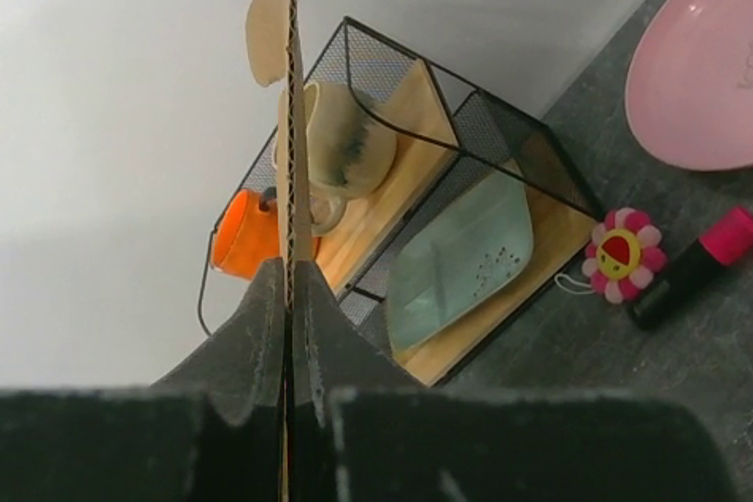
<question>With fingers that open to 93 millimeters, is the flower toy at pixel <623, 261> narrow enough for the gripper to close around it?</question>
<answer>Yes</answer>
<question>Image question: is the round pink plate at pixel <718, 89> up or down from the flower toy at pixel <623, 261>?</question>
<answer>up</answer>
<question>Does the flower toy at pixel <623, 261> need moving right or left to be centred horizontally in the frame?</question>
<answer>left</answer>
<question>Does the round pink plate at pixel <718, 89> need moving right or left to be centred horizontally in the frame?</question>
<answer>left</answer>
